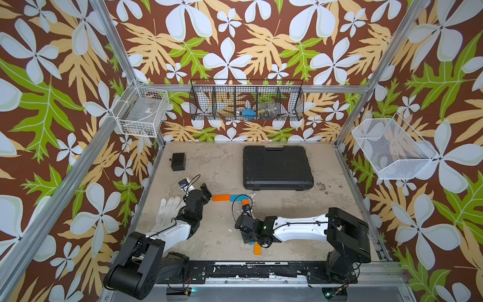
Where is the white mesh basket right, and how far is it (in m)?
(394, 150), 0.812 m
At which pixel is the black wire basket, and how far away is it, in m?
(214, 99), 0.978 m
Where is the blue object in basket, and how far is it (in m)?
(249, 114), 0.964 m
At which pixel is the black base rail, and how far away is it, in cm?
(314, 273), 75.3 cm
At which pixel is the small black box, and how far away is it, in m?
(178, 160), 1.087 m
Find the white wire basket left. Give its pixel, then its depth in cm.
(139, 114), 86.1 cm
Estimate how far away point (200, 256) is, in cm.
80.0
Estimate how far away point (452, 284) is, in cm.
57.9
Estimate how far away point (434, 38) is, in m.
0.652
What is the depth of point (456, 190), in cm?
56.9
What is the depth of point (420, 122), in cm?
68.7
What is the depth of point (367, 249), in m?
0.451
